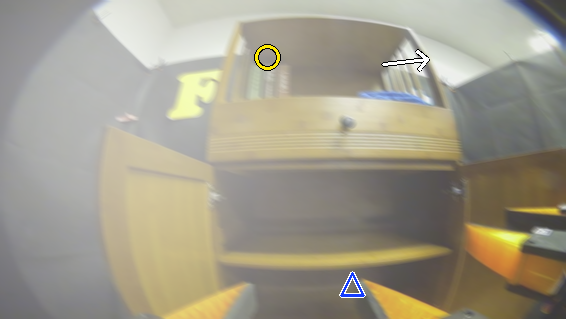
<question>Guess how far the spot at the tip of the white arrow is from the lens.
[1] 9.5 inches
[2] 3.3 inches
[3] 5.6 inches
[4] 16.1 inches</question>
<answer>[4] 16.1 inches</answer>
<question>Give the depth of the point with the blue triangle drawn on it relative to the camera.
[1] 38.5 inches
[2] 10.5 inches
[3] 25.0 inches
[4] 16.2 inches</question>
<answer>[3] 25.0 inches</answer>
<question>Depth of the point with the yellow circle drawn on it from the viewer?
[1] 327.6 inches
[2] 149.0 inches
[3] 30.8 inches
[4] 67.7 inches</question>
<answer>[3] 30.8 inches</answer>
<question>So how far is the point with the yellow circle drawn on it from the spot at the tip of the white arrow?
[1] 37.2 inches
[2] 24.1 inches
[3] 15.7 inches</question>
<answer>[2] 24.1 inches</answer>
